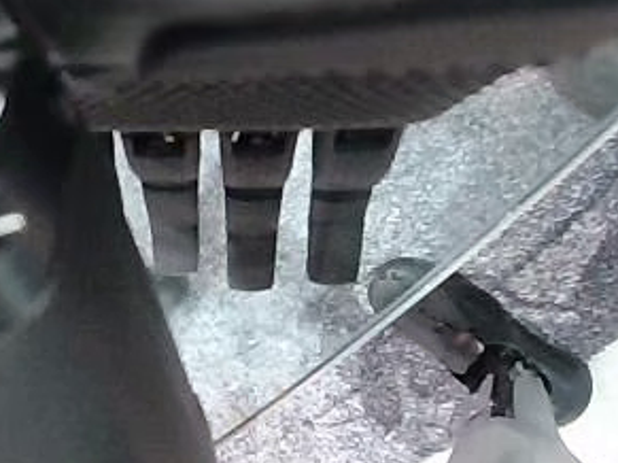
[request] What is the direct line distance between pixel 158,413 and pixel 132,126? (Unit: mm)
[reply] 33 mm
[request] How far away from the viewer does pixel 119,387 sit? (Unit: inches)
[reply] 2.6 in
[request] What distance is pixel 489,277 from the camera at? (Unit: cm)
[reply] 72.6 cm
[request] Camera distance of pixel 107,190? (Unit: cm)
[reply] 6.6 cm
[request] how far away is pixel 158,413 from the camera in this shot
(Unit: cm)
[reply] 7.1 cm
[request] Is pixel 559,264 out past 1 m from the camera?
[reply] nope
